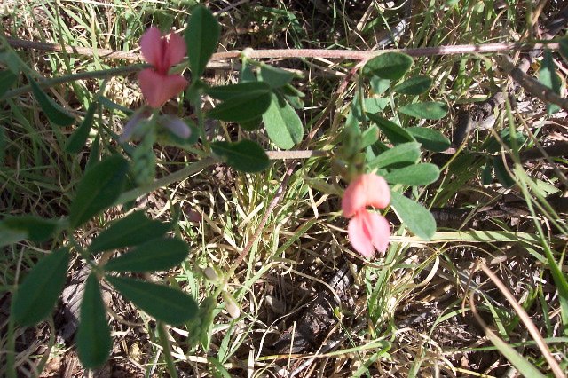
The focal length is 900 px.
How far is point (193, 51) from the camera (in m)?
0.19
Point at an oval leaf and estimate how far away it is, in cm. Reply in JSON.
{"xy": [93, 326], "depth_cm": 18.4}
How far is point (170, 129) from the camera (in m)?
0.18
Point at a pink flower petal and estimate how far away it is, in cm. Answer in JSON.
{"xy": [366, 194], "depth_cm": 18.5}
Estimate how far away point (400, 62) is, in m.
0.21
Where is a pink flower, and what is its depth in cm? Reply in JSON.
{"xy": [364, 219], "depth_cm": 19.0}
